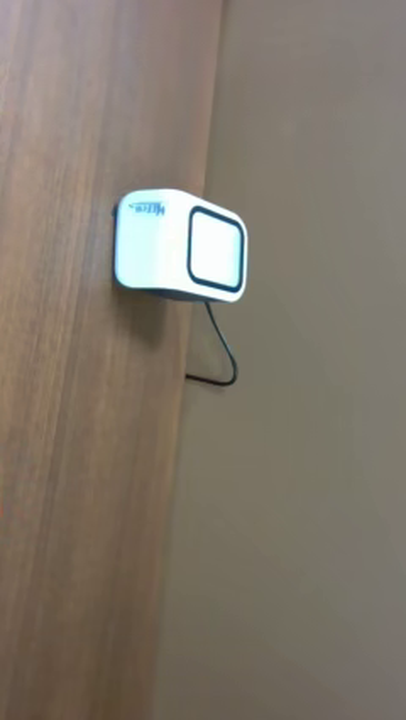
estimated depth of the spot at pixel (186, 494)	62 centimeters
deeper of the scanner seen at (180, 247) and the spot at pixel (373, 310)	the spot at pixel (373, 310)
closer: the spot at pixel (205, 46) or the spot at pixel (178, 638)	the spot at pixel (178, 638)
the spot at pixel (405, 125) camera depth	63 centimeters
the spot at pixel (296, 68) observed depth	70 centimeters
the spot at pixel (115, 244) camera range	49 centimeters
